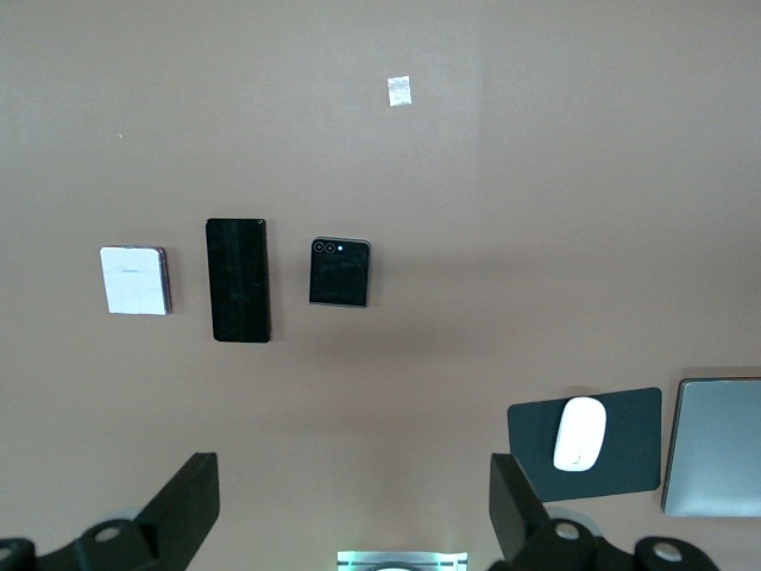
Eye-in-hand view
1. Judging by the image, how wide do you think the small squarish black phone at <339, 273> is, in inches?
3 in
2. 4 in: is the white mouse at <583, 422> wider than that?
nope
